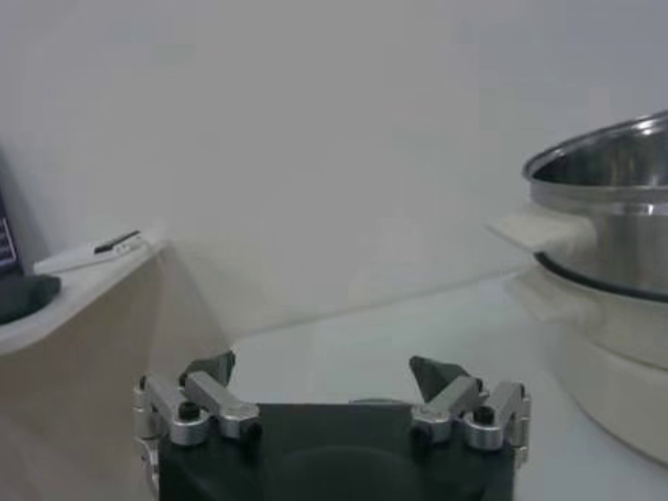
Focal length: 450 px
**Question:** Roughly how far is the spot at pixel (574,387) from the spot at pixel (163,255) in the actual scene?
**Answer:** 62.9 cm.

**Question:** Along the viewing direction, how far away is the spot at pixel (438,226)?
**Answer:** 72.2 cm.

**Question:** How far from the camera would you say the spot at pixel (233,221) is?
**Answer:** 73.8 cm.

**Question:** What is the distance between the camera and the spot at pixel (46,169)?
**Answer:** 72.8 cm.

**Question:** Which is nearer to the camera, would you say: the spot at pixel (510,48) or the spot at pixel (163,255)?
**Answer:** The spot at pixel (510,48).

